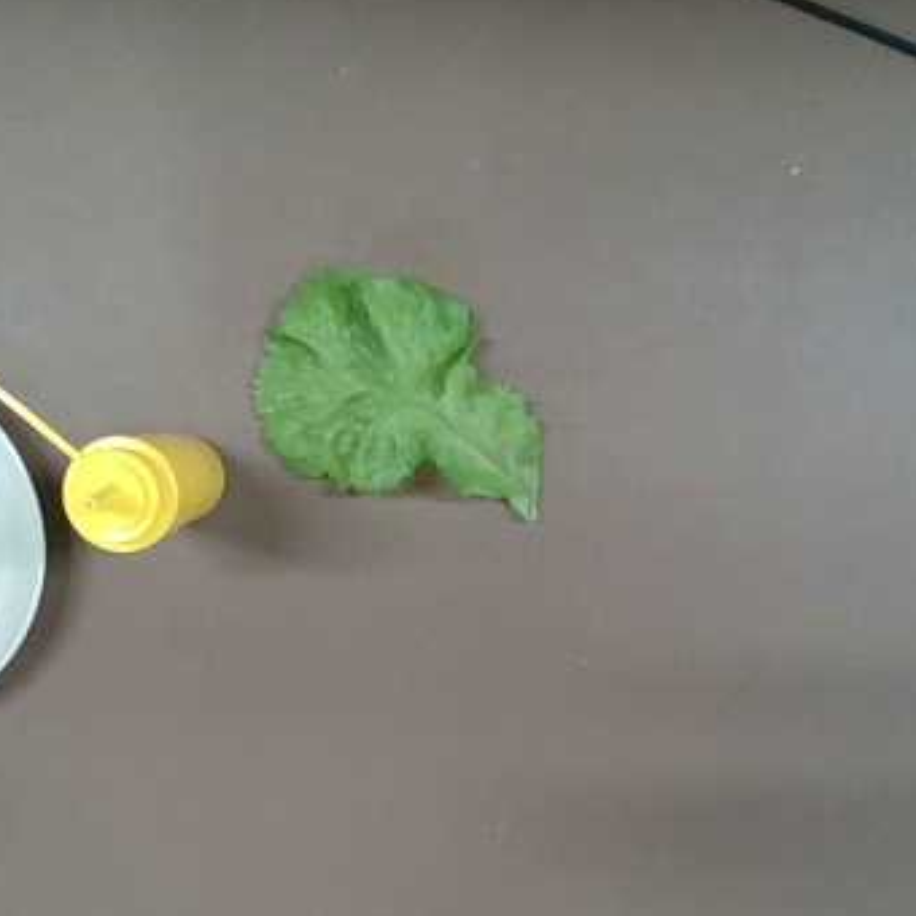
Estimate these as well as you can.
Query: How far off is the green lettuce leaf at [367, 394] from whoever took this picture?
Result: About 54.8 cm from the camera.
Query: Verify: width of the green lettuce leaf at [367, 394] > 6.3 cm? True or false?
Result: True.
